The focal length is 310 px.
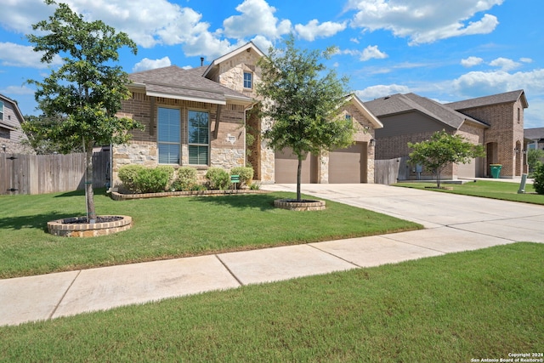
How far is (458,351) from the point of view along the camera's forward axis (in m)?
2.21

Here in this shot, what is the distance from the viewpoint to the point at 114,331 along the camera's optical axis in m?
2.46

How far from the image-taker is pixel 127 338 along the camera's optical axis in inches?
92.4

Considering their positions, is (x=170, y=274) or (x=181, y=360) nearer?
(x=181, y=360)

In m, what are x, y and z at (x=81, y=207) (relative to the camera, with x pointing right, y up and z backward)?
(-5.16, -0.69, -8.33)

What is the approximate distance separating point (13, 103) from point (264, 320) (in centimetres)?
2861

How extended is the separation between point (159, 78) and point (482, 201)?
42.7 feet

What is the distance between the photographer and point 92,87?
18.8 ft

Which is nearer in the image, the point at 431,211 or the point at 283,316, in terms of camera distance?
the point at 283,316

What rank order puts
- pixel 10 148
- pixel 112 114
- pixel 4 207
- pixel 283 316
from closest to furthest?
pixel 283 316, pixel 112 114, pixel 4 207, pixel 10 148

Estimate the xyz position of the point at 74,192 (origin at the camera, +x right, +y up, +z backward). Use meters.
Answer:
(-8.13, -0.45, -12.66)

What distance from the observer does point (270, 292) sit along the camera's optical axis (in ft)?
10.7

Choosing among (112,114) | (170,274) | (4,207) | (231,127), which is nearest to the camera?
(170,274)

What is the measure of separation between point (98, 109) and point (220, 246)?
3.45 metres

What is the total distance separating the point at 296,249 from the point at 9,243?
15.3 feet

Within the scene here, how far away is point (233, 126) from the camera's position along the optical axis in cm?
1238

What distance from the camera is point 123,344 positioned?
2.27 m

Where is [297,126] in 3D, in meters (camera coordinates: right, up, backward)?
(0.67, 1.49, -8.28)

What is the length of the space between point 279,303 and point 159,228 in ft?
12.5

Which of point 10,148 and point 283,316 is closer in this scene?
point 283,316

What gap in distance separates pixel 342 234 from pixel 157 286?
372 centimetres

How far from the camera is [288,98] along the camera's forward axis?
852cm

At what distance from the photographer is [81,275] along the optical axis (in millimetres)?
3977
